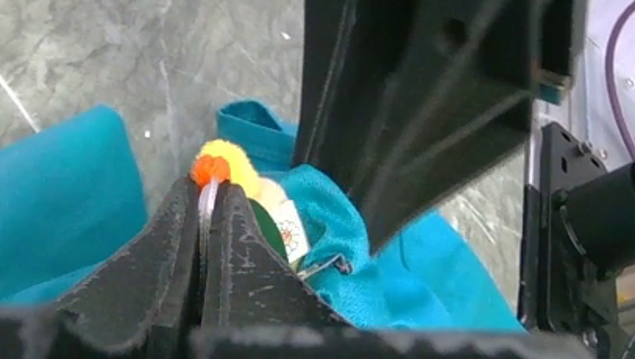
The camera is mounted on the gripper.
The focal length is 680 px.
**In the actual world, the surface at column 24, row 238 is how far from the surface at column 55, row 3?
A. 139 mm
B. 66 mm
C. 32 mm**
A

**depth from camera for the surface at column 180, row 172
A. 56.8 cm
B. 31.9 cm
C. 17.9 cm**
B

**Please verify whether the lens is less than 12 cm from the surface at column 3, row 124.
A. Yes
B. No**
B

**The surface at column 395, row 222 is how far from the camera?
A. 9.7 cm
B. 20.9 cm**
B

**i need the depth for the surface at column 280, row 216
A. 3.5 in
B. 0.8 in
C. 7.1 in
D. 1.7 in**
C

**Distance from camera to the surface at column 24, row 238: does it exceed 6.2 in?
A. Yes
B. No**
A

